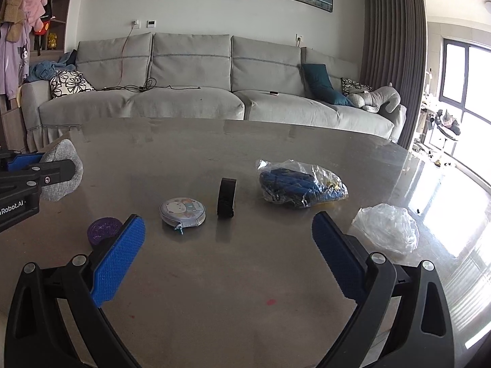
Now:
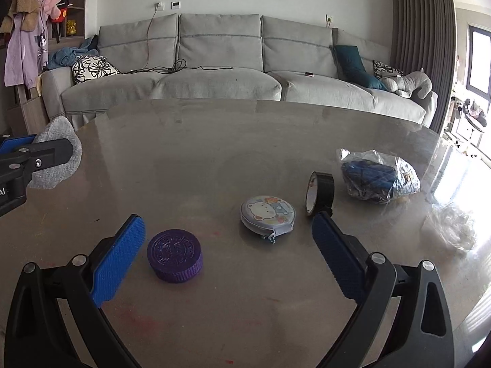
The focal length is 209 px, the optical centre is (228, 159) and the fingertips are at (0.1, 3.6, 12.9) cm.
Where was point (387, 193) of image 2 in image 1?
[302, 198]
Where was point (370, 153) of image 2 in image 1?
[289, 162]
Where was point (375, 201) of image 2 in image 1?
[291, 205]
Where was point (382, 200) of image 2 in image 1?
[298, 204]
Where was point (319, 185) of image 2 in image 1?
[222, 188]
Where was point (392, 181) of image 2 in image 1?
[307, 187]
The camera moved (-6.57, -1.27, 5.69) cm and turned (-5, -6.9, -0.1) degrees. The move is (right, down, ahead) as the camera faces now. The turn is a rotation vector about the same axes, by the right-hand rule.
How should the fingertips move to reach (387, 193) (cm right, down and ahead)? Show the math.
In image 1: (302, 198)
Lens distortion: too large to triangulate
Estimated depth ~ 20.0 cm
Right of the camera ~ 19.8 cm
Down from the camera ~ 4.2 cm
Offset = (right, down, depth) - fingertips = (19.8, 4.2, 20.0) - (0.1, 3.6, 12.9) = (19.7, 0.6, 7.1) cm
Between the fingers? no
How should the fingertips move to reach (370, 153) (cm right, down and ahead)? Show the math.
In image 1: (289, 162)
Lens distortion: too large to triangulate
Estimated depth ~ 23.8 cm
Right of the camera ~ 19.5 cm
Down from the camera ~ -0.9 cm
Offset = (right, down, depth) - fingertips = (19.5, -0.9, 23.8) - (0.1, 3.6, 12.9) = (19.4, -4.5, 10.9) cm
Between the fingers? no
